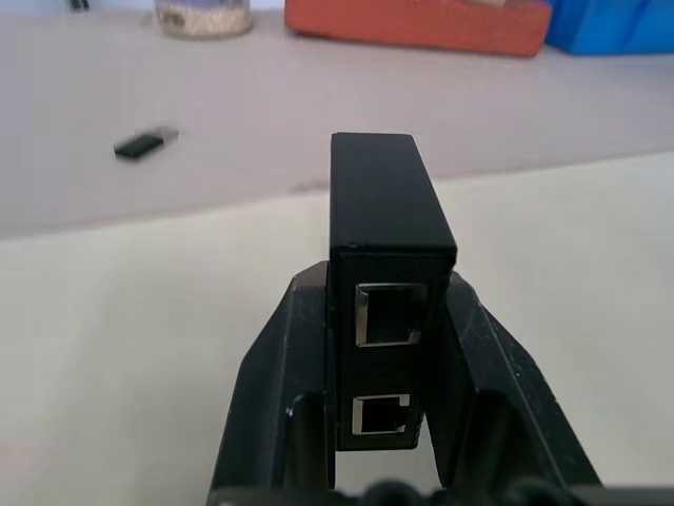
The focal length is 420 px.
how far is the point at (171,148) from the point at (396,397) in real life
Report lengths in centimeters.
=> 19.3 cm
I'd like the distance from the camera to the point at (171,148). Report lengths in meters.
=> 0.219 m
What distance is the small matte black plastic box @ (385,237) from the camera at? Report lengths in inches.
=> 2.5 in
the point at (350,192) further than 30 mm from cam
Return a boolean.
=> True
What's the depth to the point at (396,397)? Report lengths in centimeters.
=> 7.6 cm
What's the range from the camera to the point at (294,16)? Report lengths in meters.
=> 0.370 m
